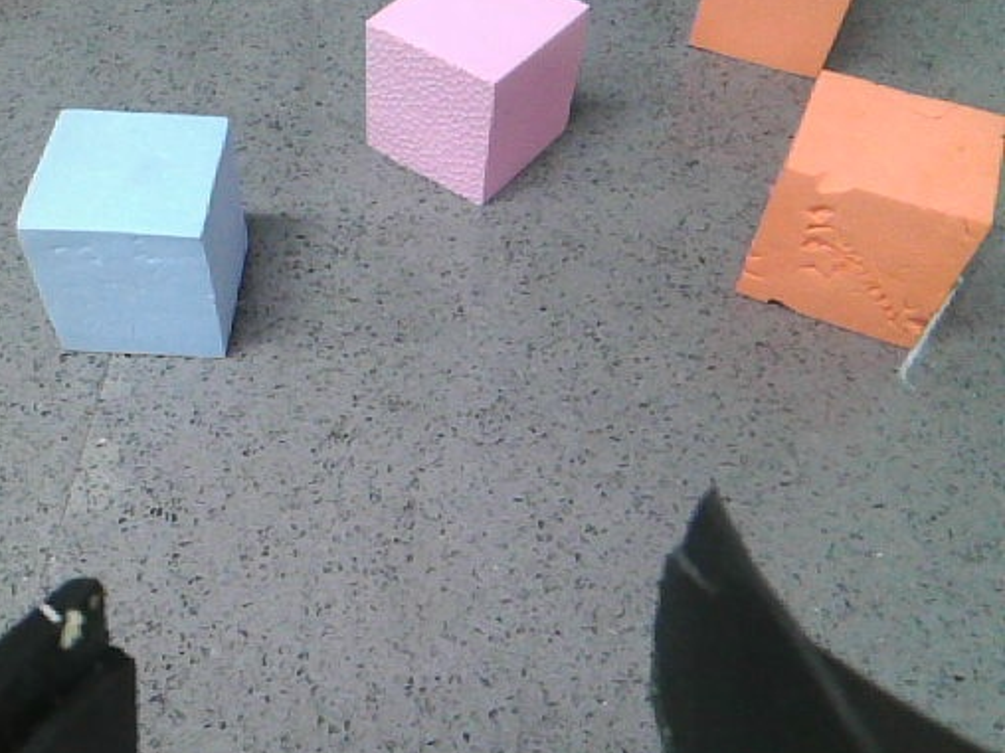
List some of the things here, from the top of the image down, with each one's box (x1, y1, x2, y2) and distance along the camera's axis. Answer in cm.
- orange cube: [736, 71, 1005, 346]; 30.6 cm
- light blue cube: [18, 109, 247, 358]; 30.1 cm

